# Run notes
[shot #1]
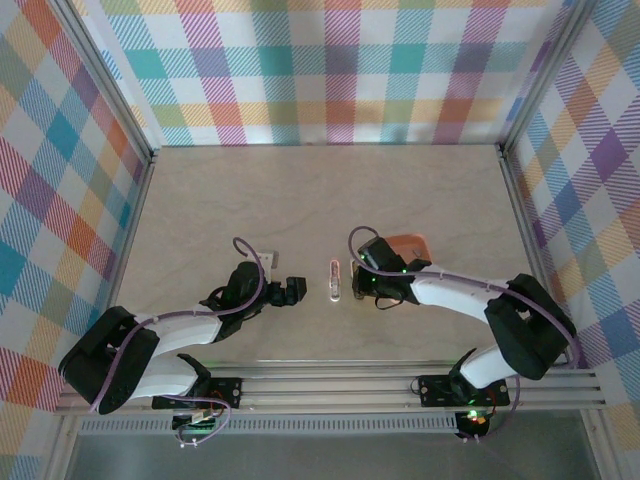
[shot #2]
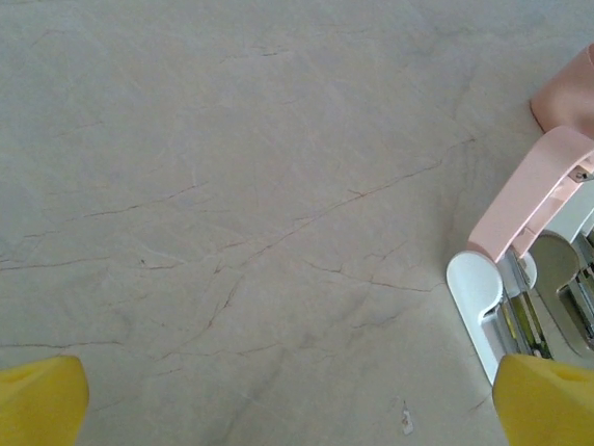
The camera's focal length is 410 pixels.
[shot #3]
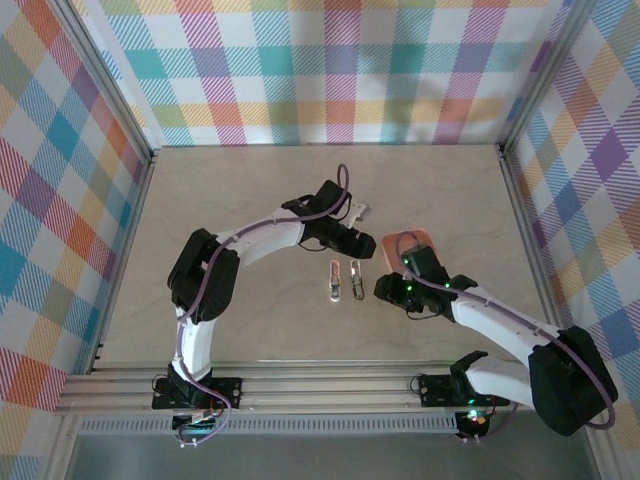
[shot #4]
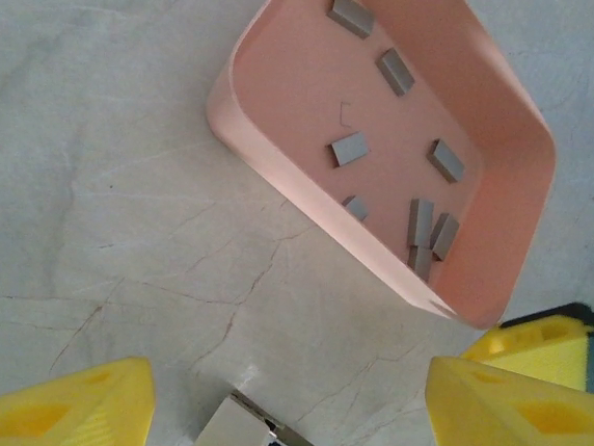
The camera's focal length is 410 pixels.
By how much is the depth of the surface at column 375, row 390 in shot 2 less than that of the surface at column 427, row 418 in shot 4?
8.9 centimetres
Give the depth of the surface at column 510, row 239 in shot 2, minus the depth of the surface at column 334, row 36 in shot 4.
-5.6 centimetres
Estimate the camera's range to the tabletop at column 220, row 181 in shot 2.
Around 15.6 centimetres
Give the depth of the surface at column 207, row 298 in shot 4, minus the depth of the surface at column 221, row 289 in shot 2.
3.3 centimetres
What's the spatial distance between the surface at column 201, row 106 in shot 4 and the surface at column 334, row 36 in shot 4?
Around 8.6 centimetres
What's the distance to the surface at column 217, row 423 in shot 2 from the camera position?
Around 12.3 centimetres
